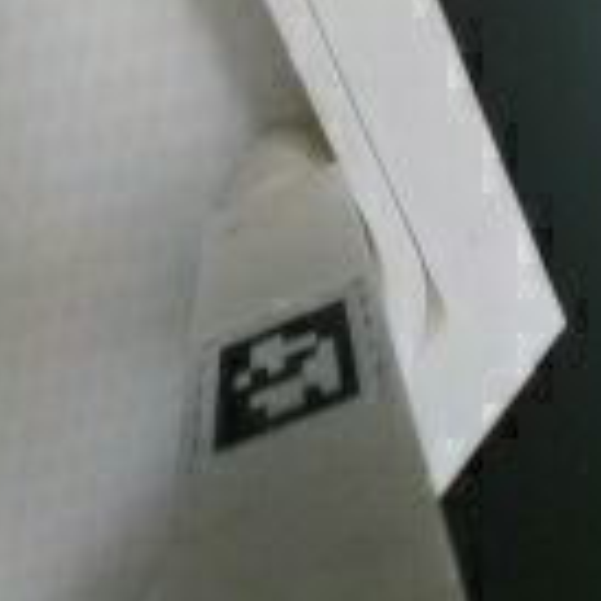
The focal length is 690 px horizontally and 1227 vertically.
### What margin of depth does pixel <397, 313> have over pixel <326, 471>, in m? Number only.
0.077

### Find the depth of pixel <563, 344>. Give it in m. Number only.
0.194

### Distance from pixel <239, 458> to pixel <326, 471>, in m? Number only.
0.013

### How far from pixel <515, 182> is pixel <397, 313>, in m? Number only.
0.047

### quick q: pixel <515, 182> under 0.3 m from the cam?
yes

